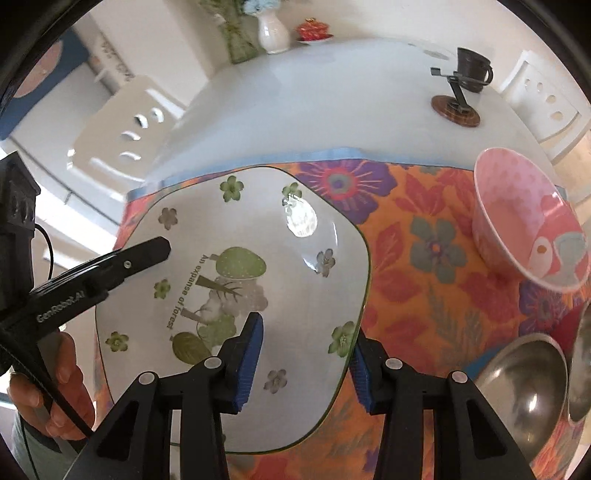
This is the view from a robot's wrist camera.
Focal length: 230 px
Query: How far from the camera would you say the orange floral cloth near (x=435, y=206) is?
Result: 7.6 in
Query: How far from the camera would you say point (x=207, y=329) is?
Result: 5.3 in
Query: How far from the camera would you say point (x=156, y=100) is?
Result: 16.6 in
